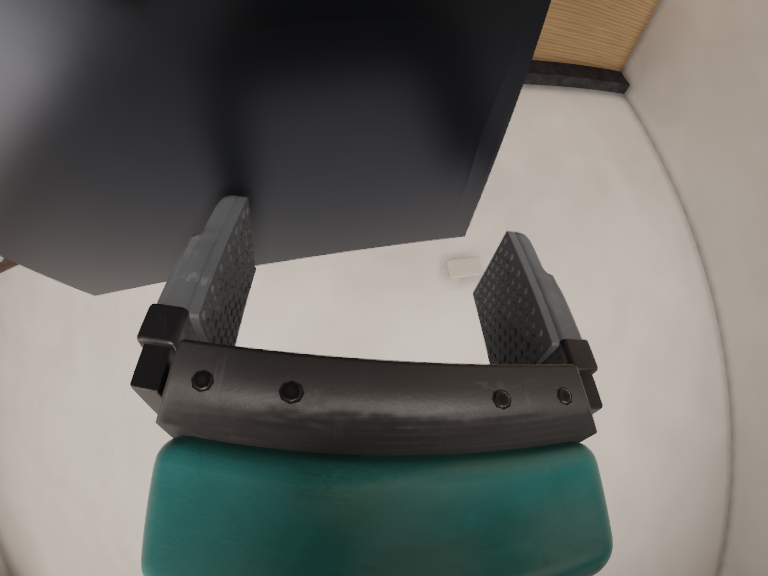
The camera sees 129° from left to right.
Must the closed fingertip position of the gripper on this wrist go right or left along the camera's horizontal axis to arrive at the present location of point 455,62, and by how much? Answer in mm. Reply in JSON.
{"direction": "right", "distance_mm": 20}

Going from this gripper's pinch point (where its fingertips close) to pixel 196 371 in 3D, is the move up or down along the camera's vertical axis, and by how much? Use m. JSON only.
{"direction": "down", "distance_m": 0.031}

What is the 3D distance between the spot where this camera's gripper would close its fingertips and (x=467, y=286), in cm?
78.7

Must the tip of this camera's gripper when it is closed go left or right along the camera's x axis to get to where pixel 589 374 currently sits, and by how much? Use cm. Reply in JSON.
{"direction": "right", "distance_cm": 6.3}

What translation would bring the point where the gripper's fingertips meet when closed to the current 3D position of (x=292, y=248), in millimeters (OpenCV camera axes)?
(-40, -4, 29)

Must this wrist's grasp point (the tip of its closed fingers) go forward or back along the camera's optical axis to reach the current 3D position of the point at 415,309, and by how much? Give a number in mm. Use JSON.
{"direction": "forward", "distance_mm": 745}

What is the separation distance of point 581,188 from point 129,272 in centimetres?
116.5

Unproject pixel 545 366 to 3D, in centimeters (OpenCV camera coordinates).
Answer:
(3.9, 1.9, 7.5)

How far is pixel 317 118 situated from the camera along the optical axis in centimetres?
8.2

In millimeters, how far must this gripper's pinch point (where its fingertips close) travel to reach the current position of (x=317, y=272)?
805

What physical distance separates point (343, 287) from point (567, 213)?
2.327ft

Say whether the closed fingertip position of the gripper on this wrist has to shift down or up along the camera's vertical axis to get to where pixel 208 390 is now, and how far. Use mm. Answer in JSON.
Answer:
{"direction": "down", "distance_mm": 34}

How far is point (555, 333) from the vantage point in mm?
93

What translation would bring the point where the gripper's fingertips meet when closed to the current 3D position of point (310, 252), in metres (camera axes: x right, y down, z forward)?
(-0.033, -0.003, 0.037)

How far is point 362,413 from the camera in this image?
6.1 cm

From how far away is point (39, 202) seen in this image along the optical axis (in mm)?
78

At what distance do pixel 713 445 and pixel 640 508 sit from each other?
37.7cm

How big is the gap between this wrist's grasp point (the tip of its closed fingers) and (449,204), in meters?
0.04

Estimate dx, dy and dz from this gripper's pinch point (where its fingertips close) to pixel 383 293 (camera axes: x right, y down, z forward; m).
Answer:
(0.002, 0.029, 0.760)

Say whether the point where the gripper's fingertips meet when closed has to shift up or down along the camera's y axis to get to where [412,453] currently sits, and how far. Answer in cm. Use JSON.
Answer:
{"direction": "down", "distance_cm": 4.6}
